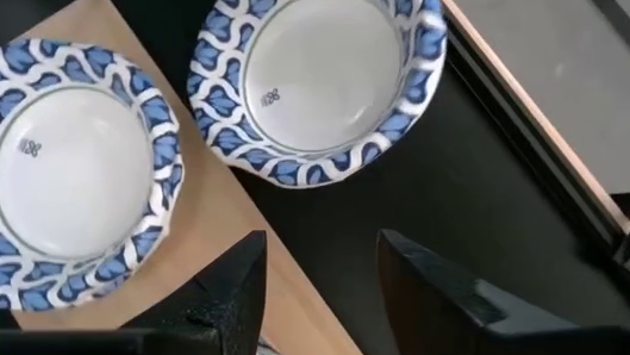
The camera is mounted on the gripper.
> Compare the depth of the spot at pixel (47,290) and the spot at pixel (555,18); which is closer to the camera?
The spot at pixel (47,290)
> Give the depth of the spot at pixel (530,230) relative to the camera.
363 millimeters
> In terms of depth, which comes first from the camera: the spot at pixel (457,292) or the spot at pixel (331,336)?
The spot at pixel (457,292)
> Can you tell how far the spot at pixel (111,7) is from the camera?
317 millimeters
